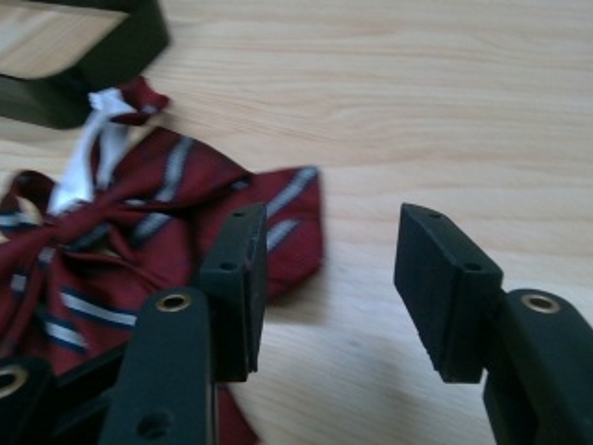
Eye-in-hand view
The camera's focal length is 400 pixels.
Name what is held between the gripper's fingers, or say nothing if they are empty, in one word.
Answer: Nothing
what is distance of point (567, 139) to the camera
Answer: ~16.7 centimetres.
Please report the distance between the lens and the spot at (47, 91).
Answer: ~18.5 centimetres.
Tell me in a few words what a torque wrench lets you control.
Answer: How tightly a bolt is turned
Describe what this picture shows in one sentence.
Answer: A black two-fingered gripper is open above a pale wood-grain surface, with a dark red striped fabric item tied in a bow on the left and part of a dark green object at the top left.
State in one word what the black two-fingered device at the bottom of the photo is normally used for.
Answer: Gripping
